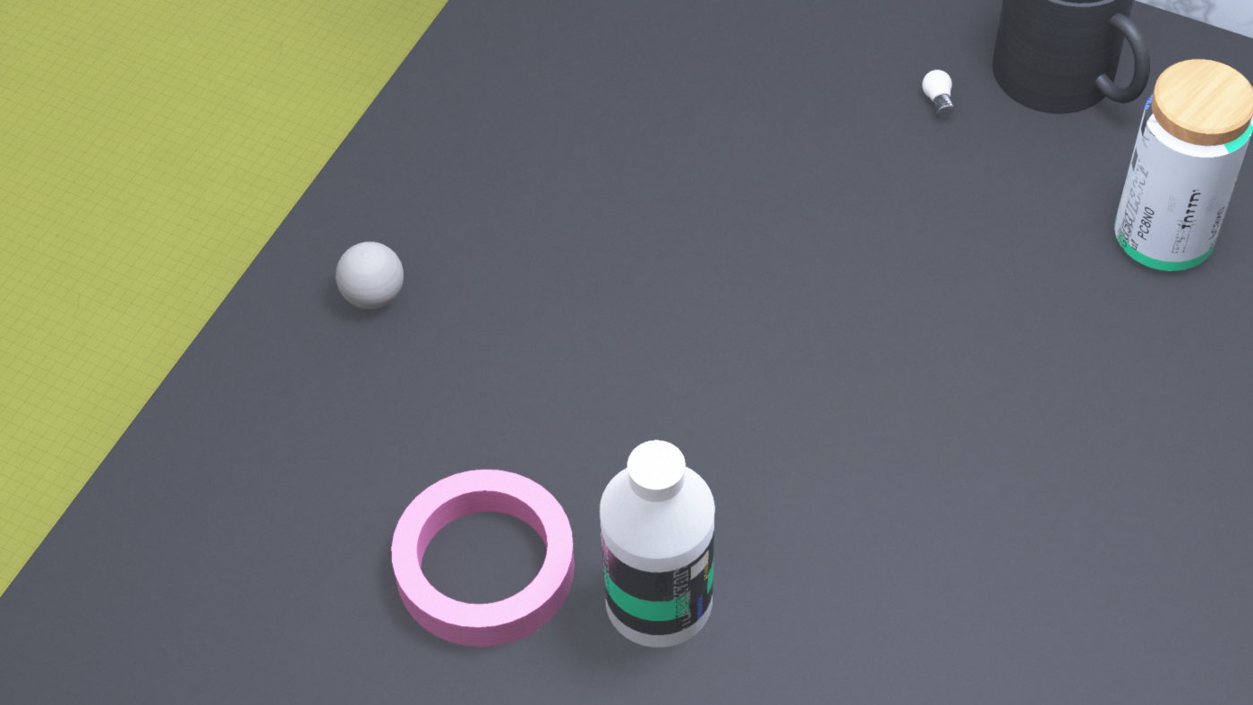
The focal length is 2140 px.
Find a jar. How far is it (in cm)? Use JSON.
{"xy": [1185, 165], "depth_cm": 128.2}
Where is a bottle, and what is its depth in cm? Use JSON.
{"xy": [658, 547], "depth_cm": 113.8}
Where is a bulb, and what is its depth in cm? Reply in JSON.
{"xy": [939, 91], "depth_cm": 144.3}
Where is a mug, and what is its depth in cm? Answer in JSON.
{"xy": [1067, 53], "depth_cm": 140.2}
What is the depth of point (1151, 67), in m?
1.473
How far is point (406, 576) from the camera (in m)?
1.227
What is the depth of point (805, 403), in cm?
131.9
